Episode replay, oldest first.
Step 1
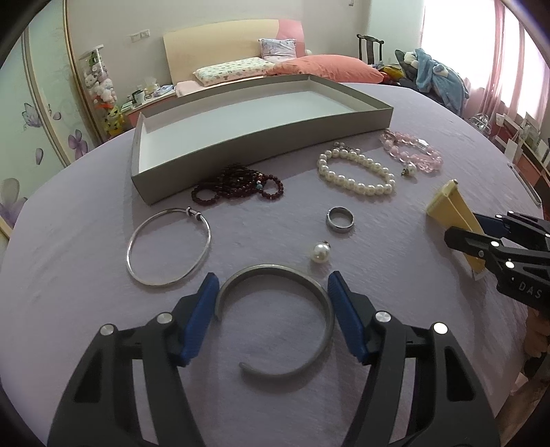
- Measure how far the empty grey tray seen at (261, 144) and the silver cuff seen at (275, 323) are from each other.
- roughly 14.9 centimetres
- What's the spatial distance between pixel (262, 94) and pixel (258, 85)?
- roughly 1.9 centimetres
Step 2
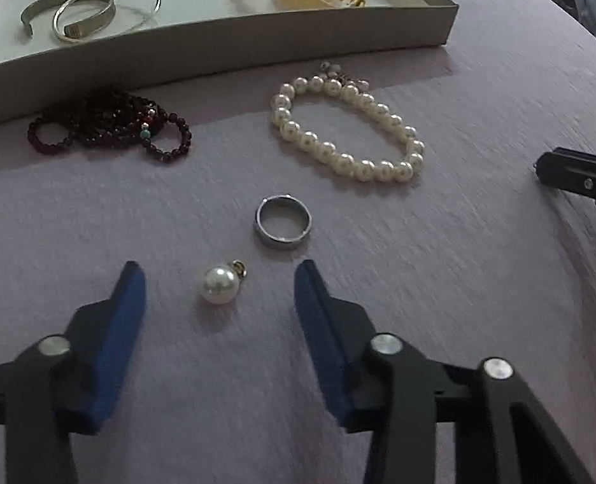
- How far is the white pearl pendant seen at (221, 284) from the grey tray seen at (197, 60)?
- roughly 11.6 centimetres
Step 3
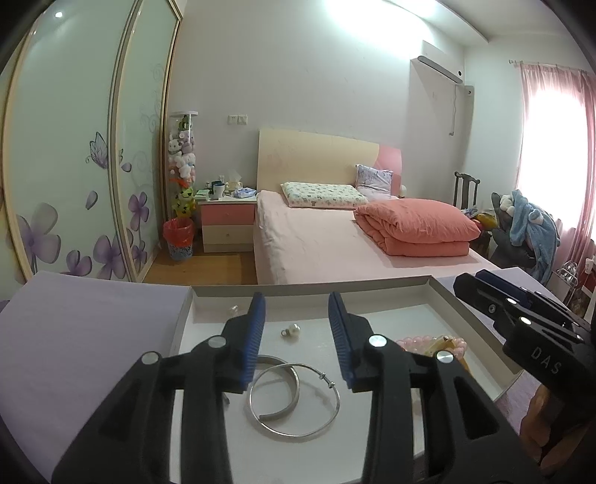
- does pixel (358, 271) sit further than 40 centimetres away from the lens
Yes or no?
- yes
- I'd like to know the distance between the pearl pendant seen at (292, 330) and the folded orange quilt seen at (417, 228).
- roughly 104.8 centimetres
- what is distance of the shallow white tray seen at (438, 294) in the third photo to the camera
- roughly 27.8 centimetres
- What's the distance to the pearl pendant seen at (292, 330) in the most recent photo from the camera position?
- roughly 23.3 centimetres
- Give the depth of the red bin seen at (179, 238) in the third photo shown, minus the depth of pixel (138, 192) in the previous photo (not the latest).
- 147.0 centimetres
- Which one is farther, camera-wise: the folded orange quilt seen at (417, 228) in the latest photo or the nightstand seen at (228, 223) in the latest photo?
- the nightstand
